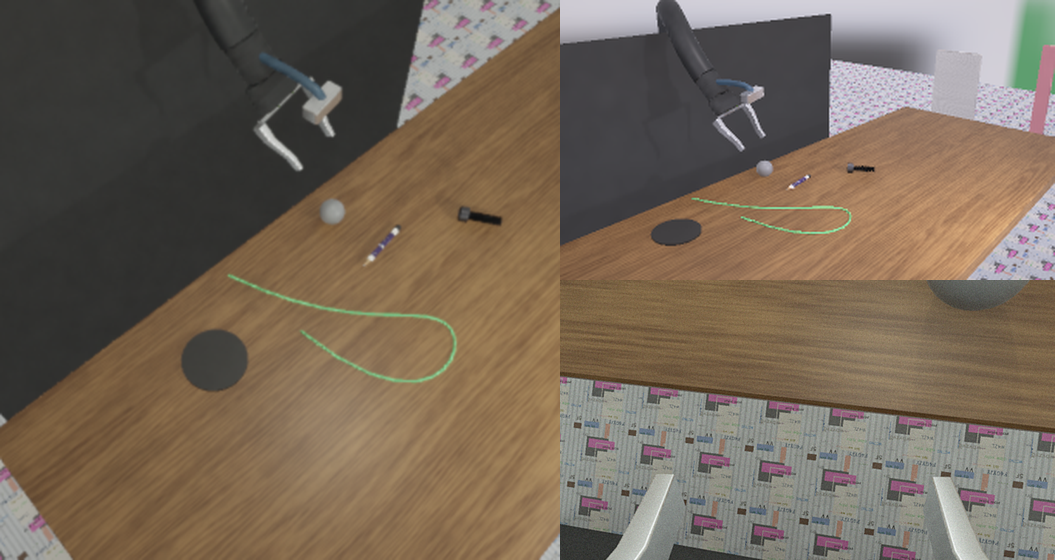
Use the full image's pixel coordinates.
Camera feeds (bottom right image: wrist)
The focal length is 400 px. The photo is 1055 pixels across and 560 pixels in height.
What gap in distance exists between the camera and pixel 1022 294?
160 millimetres

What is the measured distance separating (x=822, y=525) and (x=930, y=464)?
0.280m

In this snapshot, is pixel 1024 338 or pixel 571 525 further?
pixel 571 525

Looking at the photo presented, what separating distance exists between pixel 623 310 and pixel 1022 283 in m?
0.168

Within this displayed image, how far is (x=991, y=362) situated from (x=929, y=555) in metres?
0.812

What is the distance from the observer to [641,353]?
0.186 metres

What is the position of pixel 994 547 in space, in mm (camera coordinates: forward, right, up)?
(859, 405, -276)

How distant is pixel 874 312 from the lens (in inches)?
6.66

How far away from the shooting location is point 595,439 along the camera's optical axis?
39.76 inches

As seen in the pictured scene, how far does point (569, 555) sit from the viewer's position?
843 millimetres

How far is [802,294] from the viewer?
0.571 feet

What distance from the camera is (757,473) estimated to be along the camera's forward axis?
943 millimetres

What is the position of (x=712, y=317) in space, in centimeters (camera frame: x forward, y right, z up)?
(18.1, -4.3, 4.6)

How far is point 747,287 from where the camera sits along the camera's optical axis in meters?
0.178

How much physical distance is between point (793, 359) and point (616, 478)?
37.99 inches

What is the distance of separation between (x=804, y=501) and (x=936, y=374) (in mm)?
790

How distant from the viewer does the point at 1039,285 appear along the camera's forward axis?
15.9 cm

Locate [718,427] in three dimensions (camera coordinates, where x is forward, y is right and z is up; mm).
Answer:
(959, -213, -17)

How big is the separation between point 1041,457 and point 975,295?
84.5 centimetres
